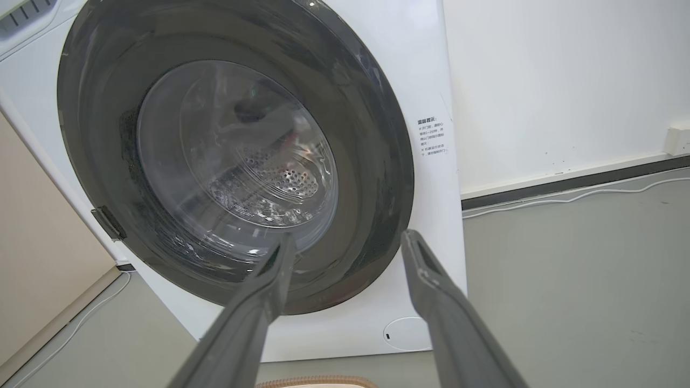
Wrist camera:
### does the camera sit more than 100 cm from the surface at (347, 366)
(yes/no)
no

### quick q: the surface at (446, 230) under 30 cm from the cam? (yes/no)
no

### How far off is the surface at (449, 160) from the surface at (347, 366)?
45.0 cm

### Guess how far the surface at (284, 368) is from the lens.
55.4 cm

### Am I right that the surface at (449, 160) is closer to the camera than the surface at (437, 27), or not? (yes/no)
no

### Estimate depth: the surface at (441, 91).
28.5 cm

